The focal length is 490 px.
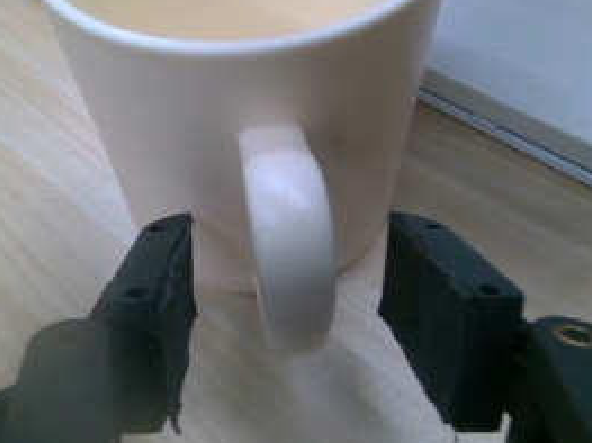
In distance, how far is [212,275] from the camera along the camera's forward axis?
14.2 centimetres

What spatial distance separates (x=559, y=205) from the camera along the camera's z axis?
16.7 centimetres

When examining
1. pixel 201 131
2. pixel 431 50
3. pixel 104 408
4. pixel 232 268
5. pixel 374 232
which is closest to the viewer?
pixel 104 408

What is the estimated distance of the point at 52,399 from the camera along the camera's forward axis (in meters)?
0.054

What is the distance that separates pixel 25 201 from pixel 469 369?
0.154 metres

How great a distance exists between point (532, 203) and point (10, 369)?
0.170 m

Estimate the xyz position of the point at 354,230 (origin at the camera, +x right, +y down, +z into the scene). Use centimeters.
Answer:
(1.4, 0.2, 12.6)

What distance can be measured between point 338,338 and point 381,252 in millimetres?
30

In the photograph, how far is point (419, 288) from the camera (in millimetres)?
87

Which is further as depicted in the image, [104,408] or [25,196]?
[25,196]

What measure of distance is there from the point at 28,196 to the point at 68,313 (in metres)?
0.051

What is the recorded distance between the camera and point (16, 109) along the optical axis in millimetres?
189

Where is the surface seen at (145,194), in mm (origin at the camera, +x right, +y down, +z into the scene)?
(-34, -6, 108)

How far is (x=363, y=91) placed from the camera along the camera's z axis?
0.331 feet

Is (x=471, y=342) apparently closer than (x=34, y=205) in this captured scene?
Yes

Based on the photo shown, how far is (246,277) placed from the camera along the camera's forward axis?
0.138 m

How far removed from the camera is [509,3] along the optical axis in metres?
0.197

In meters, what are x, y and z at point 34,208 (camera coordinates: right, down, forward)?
(-0.092, -0.005, 0.163)

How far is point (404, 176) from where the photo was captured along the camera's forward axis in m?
0.172

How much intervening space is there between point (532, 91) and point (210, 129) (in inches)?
4.88

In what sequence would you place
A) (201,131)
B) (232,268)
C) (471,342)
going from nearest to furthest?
1. (471,342)
2. (201,131)
3. (232,268)

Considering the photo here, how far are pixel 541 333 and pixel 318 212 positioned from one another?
3.7cm

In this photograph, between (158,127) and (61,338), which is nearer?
(61,338)
